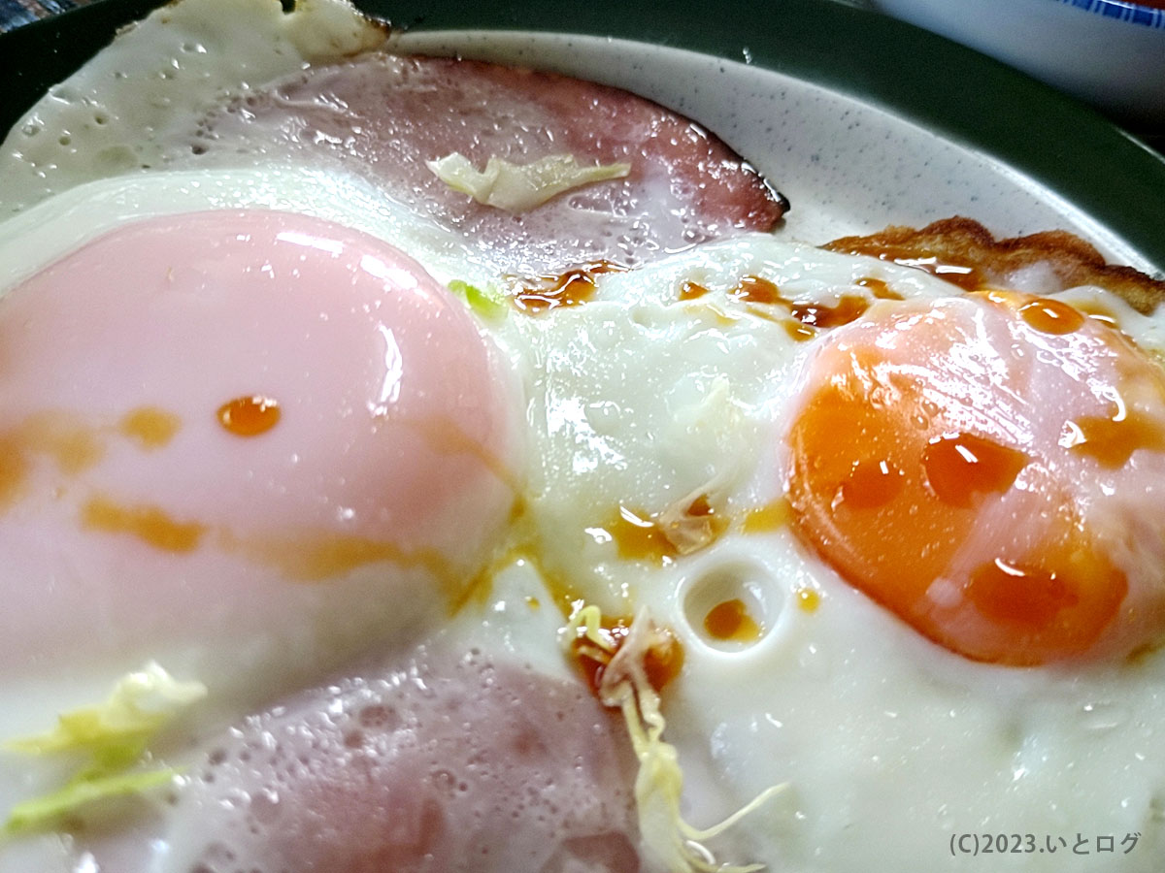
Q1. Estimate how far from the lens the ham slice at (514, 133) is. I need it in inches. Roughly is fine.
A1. 5 in

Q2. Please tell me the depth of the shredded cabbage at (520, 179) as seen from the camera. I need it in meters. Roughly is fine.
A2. 0.12 m

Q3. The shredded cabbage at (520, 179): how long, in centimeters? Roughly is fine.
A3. 2 cm

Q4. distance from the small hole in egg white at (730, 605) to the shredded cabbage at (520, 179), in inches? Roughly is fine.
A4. 2 in

